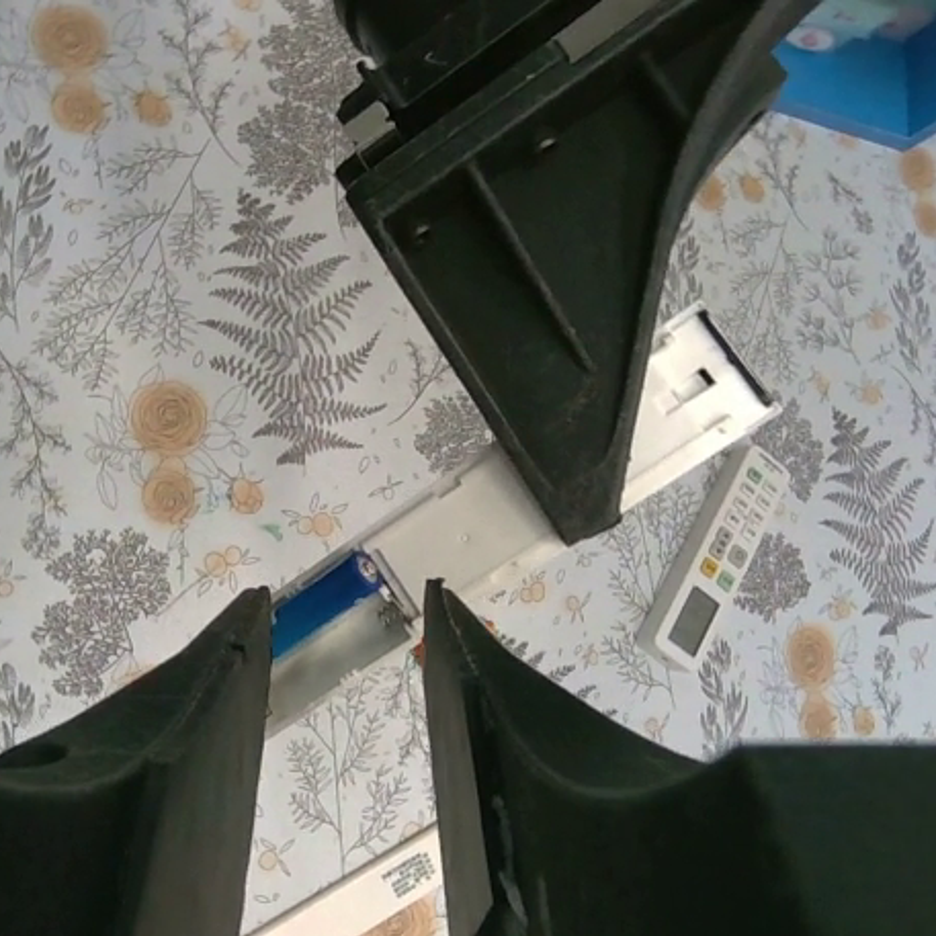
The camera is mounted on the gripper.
Jaw opening for the long white remote control? Round it. Answer: Approximately 4 cm.
What's farther from the viewpoint: the long white remote control or the blue battery? Answer: The long white remote control.
